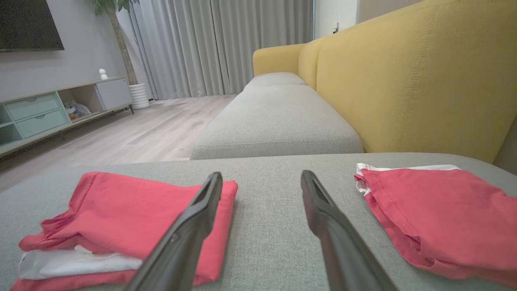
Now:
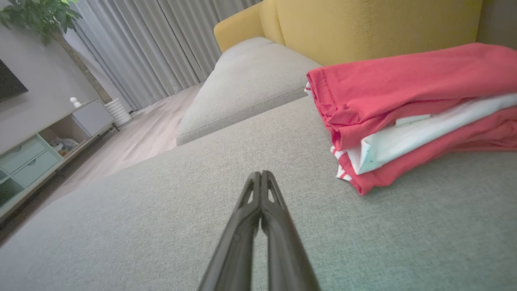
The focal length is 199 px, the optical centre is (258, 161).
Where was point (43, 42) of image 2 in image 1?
[95, 12]
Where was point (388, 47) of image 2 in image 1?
[419, 132]
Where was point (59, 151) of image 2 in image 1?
[70, 114]
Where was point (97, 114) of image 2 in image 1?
[119, 92]
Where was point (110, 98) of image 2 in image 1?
[137, 81]
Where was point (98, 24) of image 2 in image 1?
[151, 13]
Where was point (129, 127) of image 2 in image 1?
[144, 114]
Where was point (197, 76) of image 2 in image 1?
[223, 88]
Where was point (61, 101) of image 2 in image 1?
[90, 69]
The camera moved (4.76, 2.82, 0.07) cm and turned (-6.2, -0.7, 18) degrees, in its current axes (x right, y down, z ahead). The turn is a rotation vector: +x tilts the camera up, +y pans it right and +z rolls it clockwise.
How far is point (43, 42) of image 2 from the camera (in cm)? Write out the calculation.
In image 1: (95, 12)
Lens distortion: too large to triangulate
Depth ≈ 237.5 cm
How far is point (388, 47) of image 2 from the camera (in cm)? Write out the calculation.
In image 1: (419, 132)
Lens distortion: small
Corrected for the turn = (419, 132) rotated by (6.2, 0.7, -18) degrees = (408, 58)
Parallax in x = 408 − 388 = 20 px
Pixels from centre = 408 − 258 = 150 px
Depth = (focal length × move right − pixels from centre × move ahead) / parallax = (199 × 4.76 − 150 × 0.07) / 20 = (947.24 − 10.5) / 20 = 936.74 / 20 = 46.8 cm
